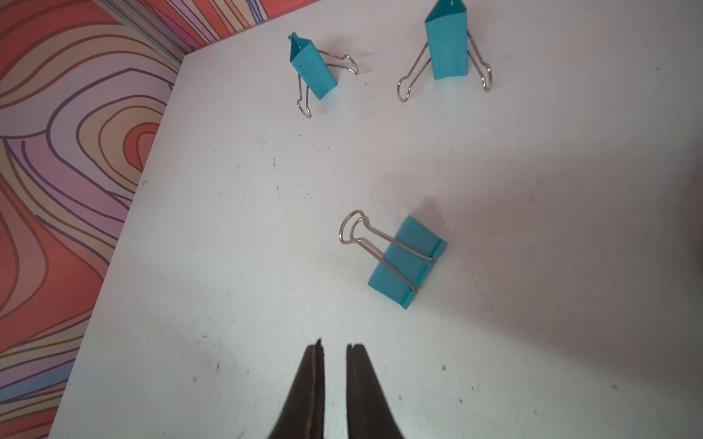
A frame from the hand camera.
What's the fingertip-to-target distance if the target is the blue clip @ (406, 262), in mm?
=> 89
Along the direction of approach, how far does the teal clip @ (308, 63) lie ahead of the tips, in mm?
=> 212
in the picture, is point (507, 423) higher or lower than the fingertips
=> lower
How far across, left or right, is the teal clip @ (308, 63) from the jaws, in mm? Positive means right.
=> -32
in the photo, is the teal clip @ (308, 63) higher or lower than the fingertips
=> higher
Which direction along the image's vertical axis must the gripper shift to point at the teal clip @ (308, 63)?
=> up
